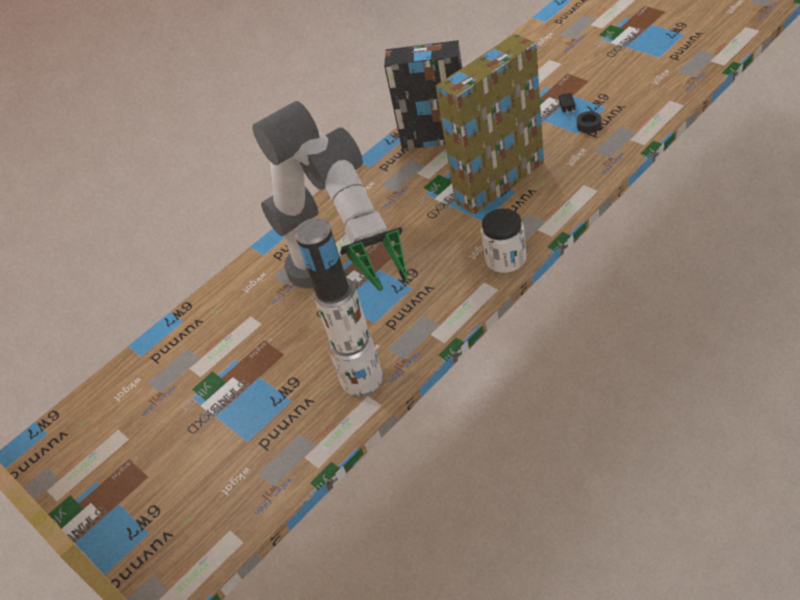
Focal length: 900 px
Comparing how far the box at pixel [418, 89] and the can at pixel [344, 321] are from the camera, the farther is the box.
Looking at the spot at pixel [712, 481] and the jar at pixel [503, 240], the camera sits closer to the jar at pixel [503, 240].
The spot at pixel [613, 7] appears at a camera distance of 2.20 meters.
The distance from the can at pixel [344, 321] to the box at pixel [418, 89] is 0.66 meters.
